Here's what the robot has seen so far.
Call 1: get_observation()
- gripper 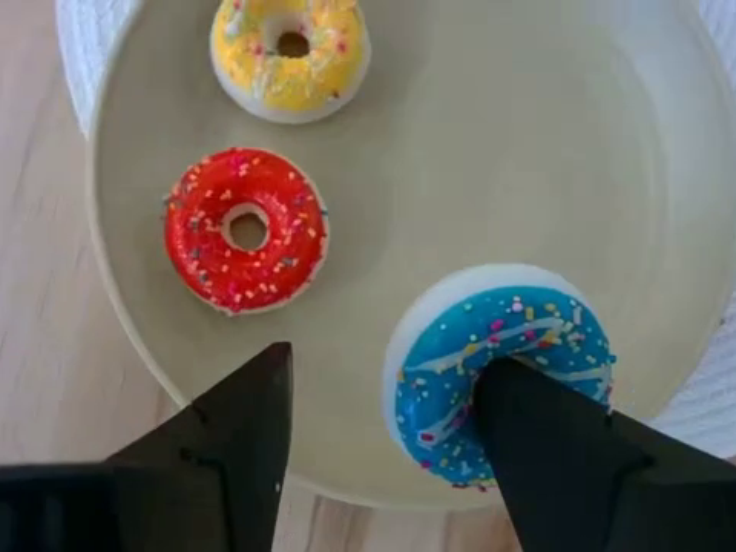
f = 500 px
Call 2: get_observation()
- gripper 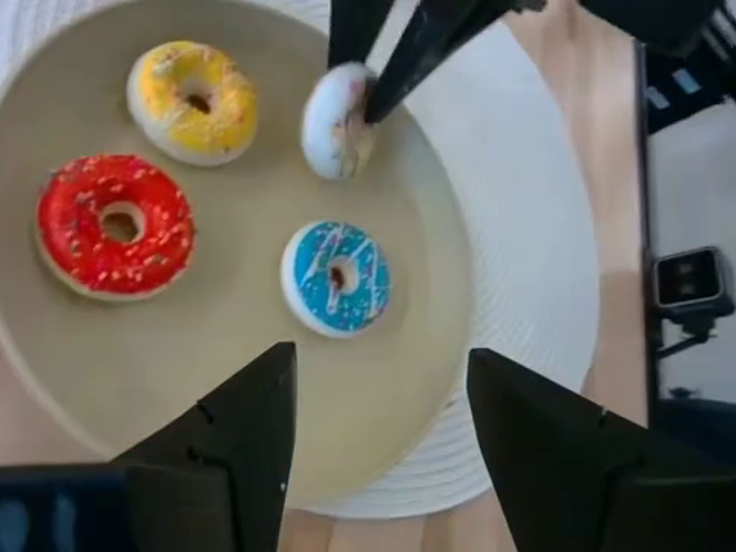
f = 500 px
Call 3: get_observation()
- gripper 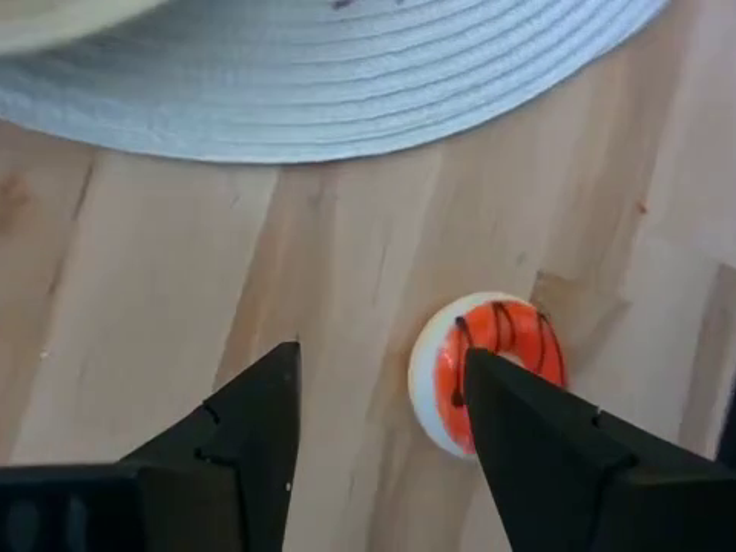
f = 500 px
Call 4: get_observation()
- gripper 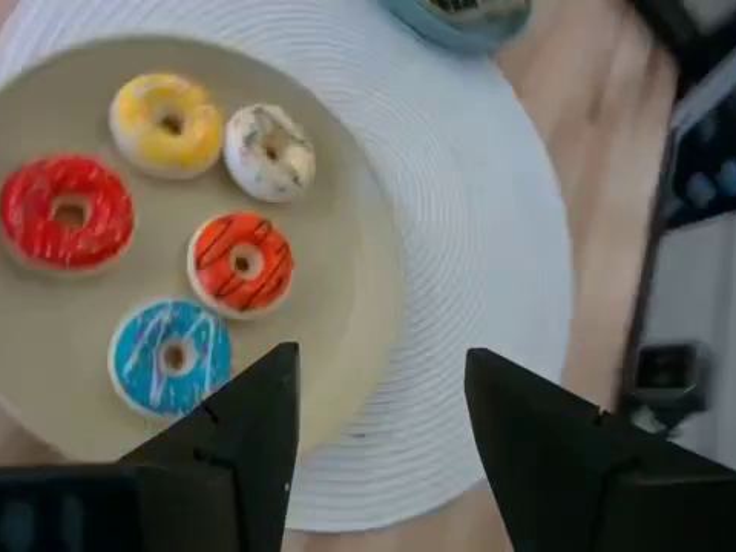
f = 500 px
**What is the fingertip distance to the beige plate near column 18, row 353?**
Something like 0.143m.

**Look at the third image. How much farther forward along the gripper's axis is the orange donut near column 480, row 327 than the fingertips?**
0.035m ahead.

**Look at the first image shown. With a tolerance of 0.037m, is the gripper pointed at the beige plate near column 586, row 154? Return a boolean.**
False

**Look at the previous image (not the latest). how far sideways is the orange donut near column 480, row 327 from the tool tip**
Best guess: 0.029m to the right.

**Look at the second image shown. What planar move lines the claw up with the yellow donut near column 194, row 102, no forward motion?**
That's 0.069m to the left and 0.056m up.

